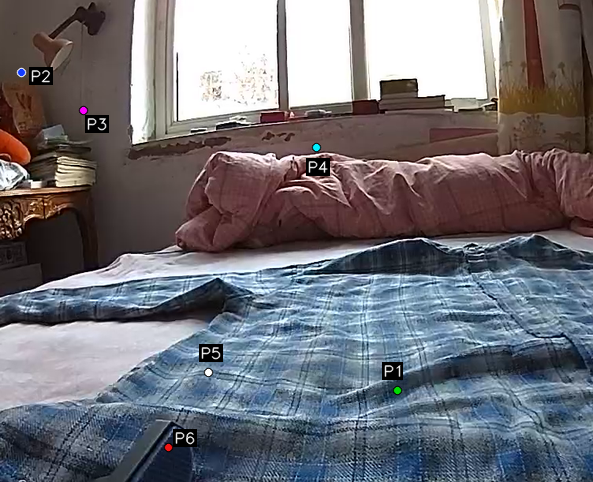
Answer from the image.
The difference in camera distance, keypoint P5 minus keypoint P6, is 0.221 m.
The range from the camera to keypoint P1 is 0.264 m.
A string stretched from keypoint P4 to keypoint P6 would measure 1.397 m.
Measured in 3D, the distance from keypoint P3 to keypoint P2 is 0.394 m.
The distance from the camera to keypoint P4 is 1.453 m.
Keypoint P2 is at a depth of 1.629 m.
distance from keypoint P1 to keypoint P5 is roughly 0.129 m
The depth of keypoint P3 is 1.596 m.
